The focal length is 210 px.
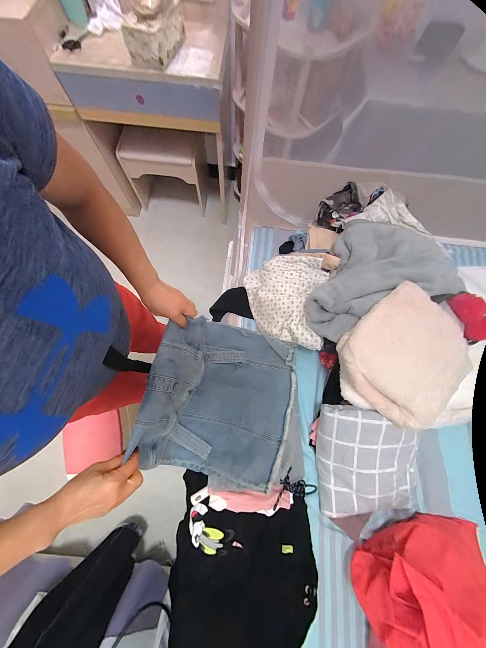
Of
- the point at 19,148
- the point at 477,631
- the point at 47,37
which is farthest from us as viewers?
the point at 47,37

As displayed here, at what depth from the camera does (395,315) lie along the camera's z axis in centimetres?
49.2

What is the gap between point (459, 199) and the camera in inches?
28.03

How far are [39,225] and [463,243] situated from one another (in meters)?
1.33

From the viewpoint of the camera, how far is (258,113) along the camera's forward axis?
525 millimetres

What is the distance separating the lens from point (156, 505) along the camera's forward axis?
1039 millimetres

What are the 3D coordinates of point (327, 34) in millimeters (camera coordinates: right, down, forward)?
(333, -1136, 824)

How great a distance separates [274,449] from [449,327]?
1.677 ft

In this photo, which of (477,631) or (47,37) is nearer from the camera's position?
(477,631)

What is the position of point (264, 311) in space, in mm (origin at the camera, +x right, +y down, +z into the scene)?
(74, -41, 704)

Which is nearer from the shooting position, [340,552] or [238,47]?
[340,552]

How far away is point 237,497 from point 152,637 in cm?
56.8

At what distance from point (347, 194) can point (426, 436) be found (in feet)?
2.83

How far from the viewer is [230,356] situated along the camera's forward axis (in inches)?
26.10

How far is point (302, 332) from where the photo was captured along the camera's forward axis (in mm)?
627

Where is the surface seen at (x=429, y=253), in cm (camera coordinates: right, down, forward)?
(49.6, -18.8, 56.0)

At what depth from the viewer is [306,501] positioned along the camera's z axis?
62.1cm

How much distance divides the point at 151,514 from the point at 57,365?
1216 mm

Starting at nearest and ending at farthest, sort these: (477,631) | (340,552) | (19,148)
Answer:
(19,148)
(477,631)
(340,552)

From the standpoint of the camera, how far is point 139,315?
59.0 centimetres

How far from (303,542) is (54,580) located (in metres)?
0.91

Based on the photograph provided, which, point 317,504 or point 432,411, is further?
point 317,504

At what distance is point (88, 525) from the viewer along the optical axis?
0.99m
